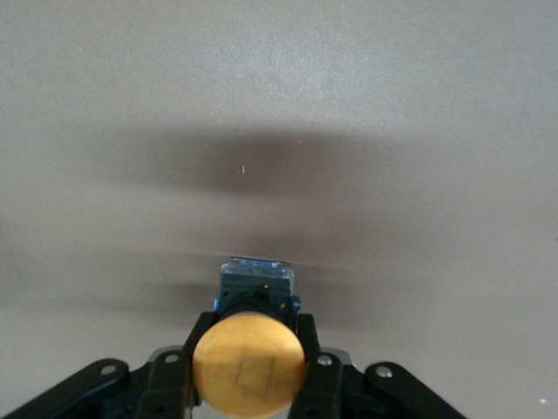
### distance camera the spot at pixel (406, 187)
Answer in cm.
17.6 centimeters

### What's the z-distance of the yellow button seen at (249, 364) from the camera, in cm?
11.5 centimeters

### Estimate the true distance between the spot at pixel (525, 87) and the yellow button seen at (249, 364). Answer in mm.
178 millimeters

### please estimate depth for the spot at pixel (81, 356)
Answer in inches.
8.1 inches

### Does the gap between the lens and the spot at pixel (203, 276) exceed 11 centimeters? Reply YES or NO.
YES

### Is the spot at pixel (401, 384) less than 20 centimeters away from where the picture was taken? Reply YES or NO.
YES

